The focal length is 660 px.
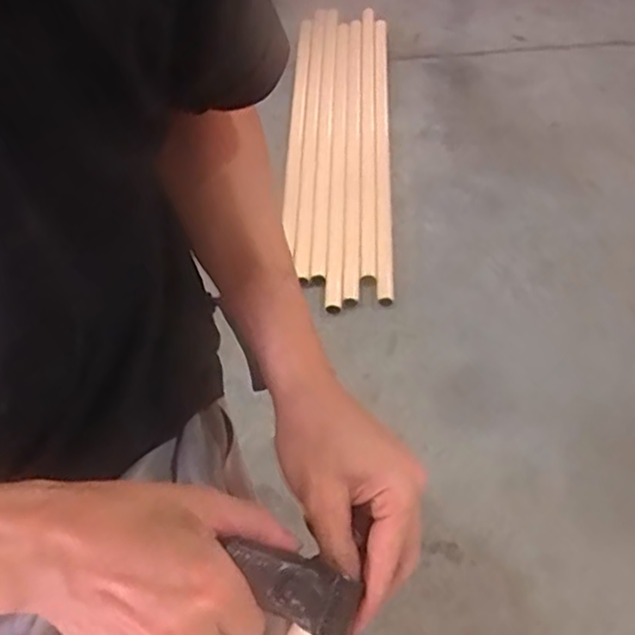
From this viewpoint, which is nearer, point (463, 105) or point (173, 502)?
point (173, 502)

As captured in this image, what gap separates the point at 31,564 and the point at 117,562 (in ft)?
0.124

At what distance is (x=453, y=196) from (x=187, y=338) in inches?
34.53

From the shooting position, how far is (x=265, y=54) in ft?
1.195

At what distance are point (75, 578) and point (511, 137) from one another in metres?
1.148

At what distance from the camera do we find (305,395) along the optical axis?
364 millimetres

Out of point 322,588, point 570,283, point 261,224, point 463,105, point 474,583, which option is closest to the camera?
point 322,588

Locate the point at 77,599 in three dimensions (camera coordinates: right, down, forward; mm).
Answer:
(-103, 121, 285)

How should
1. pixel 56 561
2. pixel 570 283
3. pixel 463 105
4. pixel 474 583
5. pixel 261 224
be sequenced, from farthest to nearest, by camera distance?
pixel 463 105 → pixel 570 283 → pixel 474 583 → pixel 261 224 → pixel 56 561

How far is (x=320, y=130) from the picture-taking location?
1289 mm

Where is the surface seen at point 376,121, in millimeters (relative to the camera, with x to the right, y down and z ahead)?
(114, -379, 1280)

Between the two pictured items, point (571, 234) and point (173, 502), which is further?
point (571, 234)

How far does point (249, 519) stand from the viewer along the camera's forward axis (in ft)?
1.109

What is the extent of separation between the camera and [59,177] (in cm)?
27.5

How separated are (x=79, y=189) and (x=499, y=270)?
0.947 m

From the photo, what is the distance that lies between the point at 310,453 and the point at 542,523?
2.118 feet

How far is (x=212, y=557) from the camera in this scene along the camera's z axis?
29.3 cm

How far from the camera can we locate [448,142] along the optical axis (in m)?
1.239

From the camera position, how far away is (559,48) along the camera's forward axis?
1.425 metres

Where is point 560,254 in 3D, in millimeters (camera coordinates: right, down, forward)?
(421, -109, 1146)

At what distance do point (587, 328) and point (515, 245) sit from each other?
0.622 ft

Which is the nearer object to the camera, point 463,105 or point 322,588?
point 322,588

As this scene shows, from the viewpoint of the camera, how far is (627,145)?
1288mm
